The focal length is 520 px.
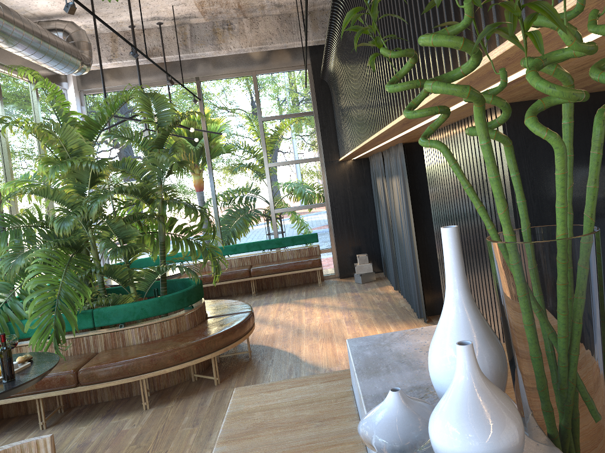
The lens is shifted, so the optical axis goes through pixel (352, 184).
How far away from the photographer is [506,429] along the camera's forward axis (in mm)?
804

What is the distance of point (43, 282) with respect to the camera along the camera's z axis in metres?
4.50

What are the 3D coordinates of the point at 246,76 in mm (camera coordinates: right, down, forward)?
(-1851, -1892, 9156)

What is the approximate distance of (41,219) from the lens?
17.6ft

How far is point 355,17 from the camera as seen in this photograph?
43.5 inches

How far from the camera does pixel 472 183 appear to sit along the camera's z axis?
3.72 metres

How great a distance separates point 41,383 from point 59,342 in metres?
0.35

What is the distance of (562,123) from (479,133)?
0.20 m

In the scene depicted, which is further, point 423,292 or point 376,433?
point 423,292

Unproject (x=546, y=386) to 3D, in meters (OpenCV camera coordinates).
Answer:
(0.34, 0.35, 0.92)

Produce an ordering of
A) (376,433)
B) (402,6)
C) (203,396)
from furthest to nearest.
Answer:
(203,396), (402,6), (376,433)

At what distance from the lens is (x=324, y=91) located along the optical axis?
9.05 m

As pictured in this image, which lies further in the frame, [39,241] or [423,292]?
[423,292]

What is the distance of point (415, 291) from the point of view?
6026 mm

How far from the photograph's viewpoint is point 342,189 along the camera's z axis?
9.08 m

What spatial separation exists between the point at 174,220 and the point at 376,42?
5.16m

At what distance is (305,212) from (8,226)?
16.1 feet

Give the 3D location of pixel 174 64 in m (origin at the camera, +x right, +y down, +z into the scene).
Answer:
(-3.04, -2.05, 8.96)

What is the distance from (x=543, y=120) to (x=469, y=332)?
7.64 ft

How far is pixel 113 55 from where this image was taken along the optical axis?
8.11 m

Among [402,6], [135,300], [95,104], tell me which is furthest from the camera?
[95,104]

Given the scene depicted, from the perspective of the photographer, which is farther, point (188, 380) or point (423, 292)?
point (423, 292)

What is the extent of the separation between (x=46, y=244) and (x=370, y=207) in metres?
5.27
